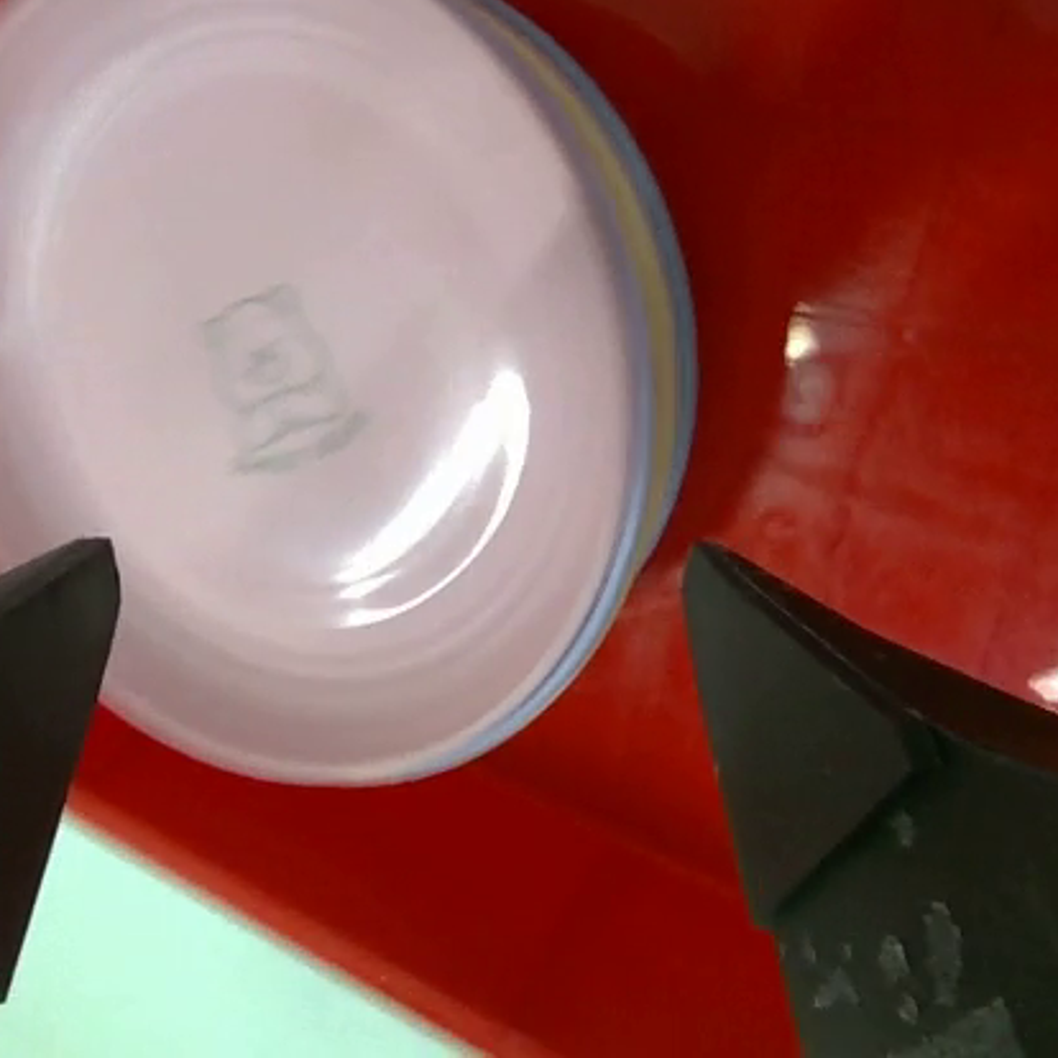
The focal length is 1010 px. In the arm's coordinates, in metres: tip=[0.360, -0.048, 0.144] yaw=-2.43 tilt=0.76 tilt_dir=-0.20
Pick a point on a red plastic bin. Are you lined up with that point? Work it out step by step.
Red plastic bin: pixel (913, 72)
Where the gripper would land, going straight down: (571, 450)
Error right in the picture ≈ 0.048 m
Error up in the picture ≈ 0.074 m
Picture right, in the arm's axes = (cos(yaw), sin(yaw)) = (cos(-2.43), sin(-2.43)) = (-0.757, -0.653)
Picture up, in the arm's axes = (-sin(yaw), cos(yaw)) = (0.653, -0.757)
Move = error right × picture right + error up × picture up = 0.048 × (-0.757, -0.653) + 0.074 × (0.653, -0.757) = (0.012, -0.087) m
New position = tip + move = (0.360, -0.048) + (0.012, -0.087) = (0.372, -0.135) m
Length of the move = √(0.012² + (-0.087)²) = 0.088 m
Lined up (within 0.02 m)? 0.088 ≥ 0.02, so no
